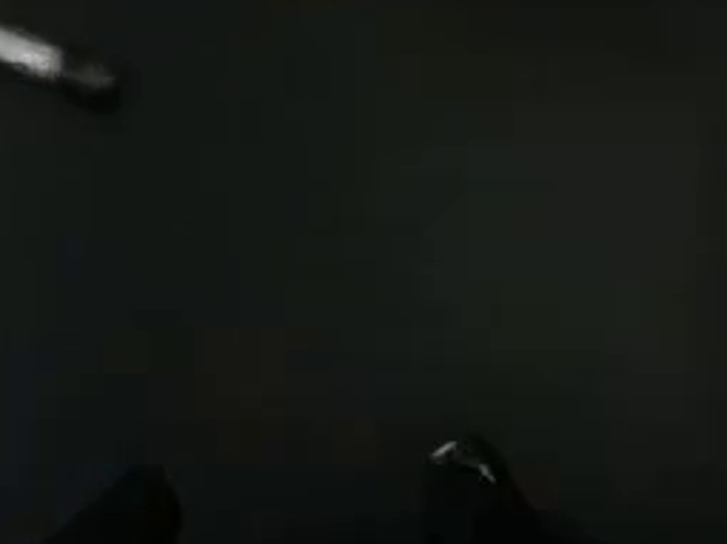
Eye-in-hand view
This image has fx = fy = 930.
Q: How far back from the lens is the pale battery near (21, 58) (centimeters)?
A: 21.5 centimeters
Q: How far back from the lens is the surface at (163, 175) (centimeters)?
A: 21.2 centimeters
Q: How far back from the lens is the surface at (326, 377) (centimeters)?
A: 19.7 centimeters
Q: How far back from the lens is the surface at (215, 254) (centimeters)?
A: 20.6 centimeters
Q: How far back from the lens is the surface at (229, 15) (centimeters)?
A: 22.1 centimeters
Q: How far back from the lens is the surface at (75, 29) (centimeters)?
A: 22.4 centimeters
